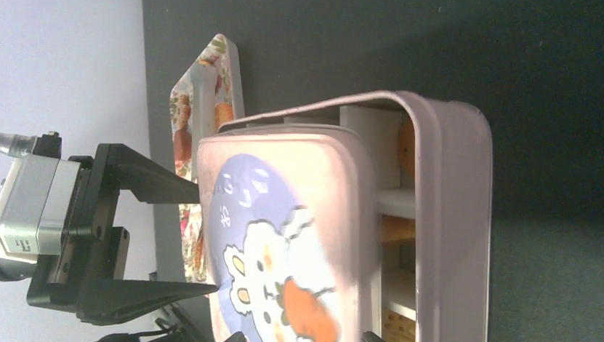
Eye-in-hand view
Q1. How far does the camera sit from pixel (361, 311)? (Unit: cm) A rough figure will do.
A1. around 13cm

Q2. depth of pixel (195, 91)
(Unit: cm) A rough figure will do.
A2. around 34cm

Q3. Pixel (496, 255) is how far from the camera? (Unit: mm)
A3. around 144mm

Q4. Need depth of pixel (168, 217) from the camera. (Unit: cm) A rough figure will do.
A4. around 59cm

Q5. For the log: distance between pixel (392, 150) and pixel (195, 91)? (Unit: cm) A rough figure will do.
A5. around 25cm

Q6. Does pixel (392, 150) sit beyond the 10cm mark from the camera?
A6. yes

